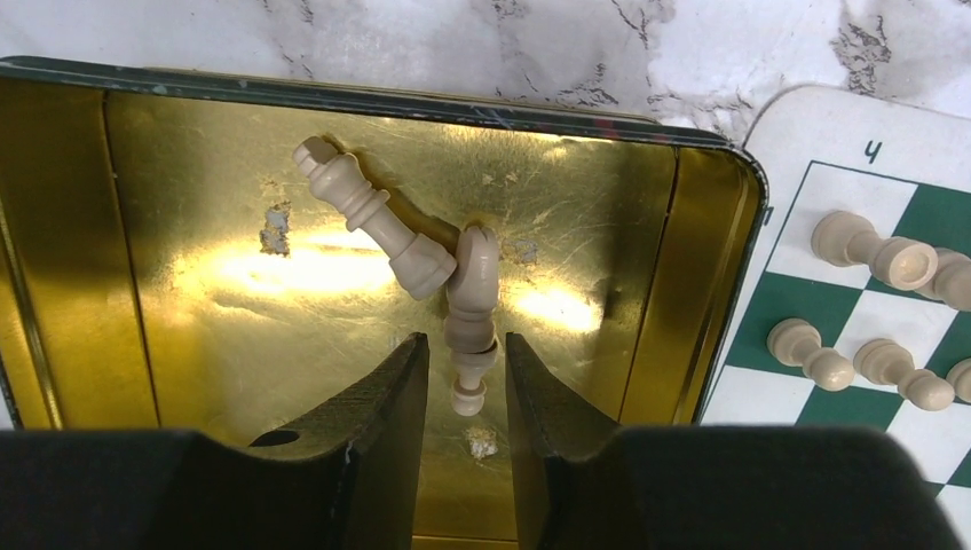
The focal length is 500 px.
how much further does the gripper need to advance to be level with the board at pixel (861, 155)
Give it in cm. A rough figure will do. Answer: 5 centimetres
From the wrist camera view, how far is the small cream wooden pawn at pixel (794, 343) from the fingertips, in cm? A rough figure will do. Answer: 11 centimetres
Does the board at pixel (861, 155) lie on the left-hand or right-hand side of the gripper? Answer: right
distance from fingertips to the shiny gold rectangular metal tray at pixel (176, 329), in cm? A rough figure will do. Answer: 10 centimetres
